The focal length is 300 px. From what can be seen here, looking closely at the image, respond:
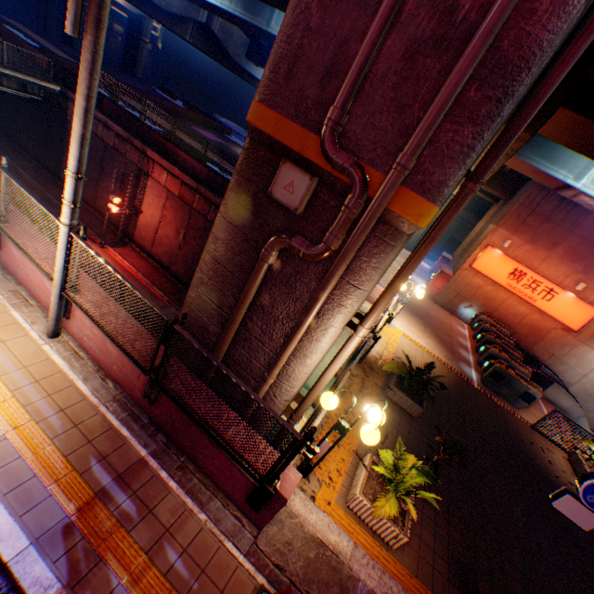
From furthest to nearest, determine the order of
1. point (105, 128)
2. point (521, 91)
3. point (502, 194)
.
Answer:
point (502, 194), point (105, 128), point (521, 91)

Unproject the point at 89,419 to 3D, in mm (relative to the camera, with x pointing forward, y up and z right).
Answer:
(4699, -1931, -3282)

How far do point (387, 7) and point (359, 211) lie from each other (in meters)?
2.16

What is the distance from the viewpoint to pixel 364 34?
3668 mm

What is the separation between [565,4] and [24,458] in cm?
812

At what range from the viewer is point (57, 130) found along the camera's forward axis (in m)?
20.9

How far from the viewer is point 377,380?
9.15 meters

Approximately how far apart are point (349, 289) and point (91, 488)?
4.55 metres

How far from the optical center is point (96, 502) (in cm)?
394

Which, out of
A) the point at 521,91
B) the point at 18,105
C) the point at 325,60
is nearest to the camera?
the point at 521,91

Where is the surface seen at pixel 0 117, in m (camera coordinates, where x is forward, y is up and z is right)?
(23.55, 14.24, -23.51)

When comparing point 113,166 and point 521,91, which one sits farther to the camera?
point 113,166

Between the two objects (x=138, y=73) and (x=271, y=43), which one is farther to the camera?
(x=138, y=73)

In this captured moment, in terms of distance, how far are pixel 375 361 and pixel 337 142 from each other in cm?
760

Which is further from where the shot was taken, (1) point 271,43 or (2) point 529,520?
(1) point 271,43

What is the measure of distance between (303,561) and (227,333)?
12.1 ft

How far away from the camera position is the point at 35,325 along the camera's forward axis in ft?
18.1

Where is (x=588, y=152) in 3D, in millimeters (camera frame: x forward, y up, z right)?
(7195, 3496, 7072)

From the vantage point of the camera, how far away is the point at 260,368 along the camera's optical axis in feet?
18.9

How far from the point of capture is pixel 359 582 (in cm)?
445

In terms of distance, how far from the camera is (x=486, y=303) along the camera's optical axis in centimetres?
1888

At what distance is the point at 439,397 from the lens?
10.1 m

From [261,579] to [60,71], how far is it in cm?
2856
